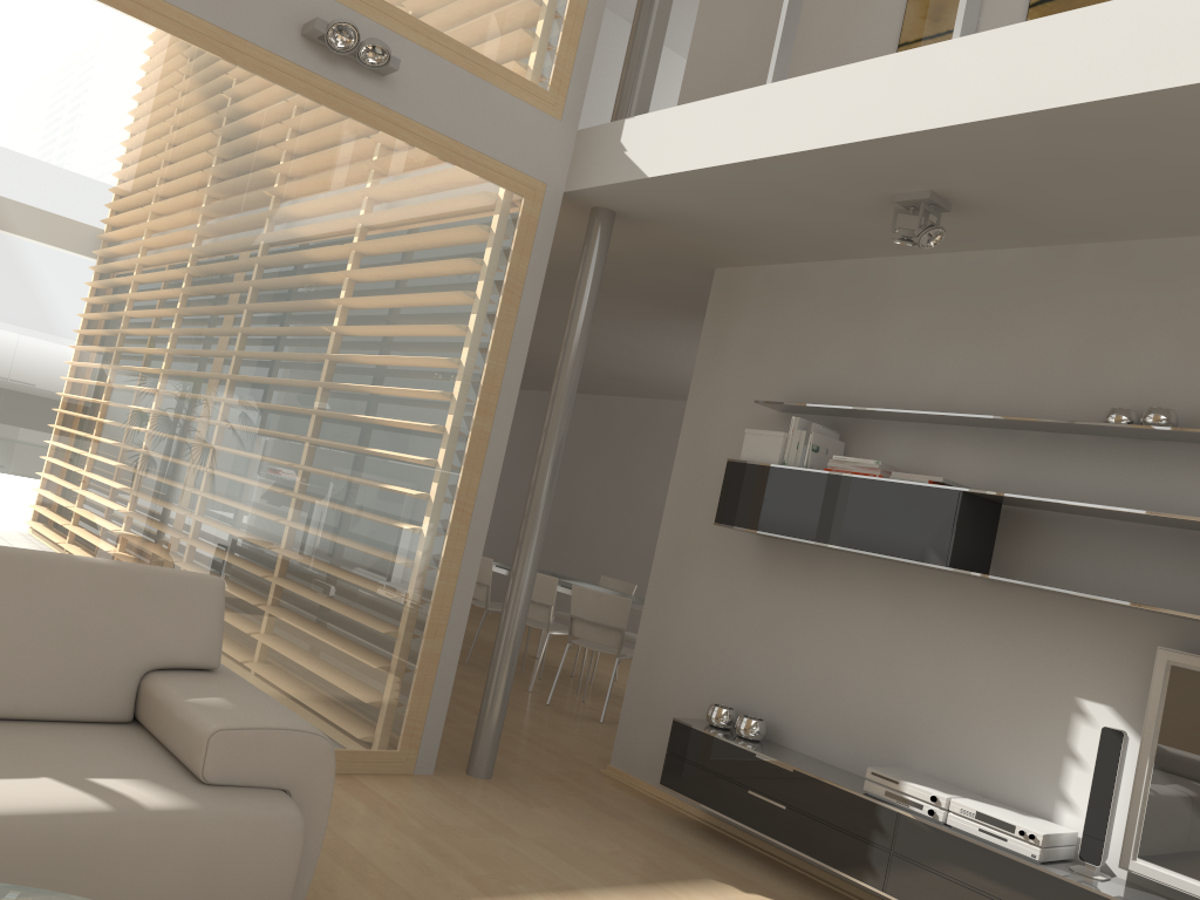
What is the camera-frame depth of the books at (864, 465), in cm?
436.1
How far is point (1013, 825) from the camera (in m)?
3.602
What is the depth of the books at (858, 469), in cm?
436.1
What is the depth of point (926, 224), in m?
3.843
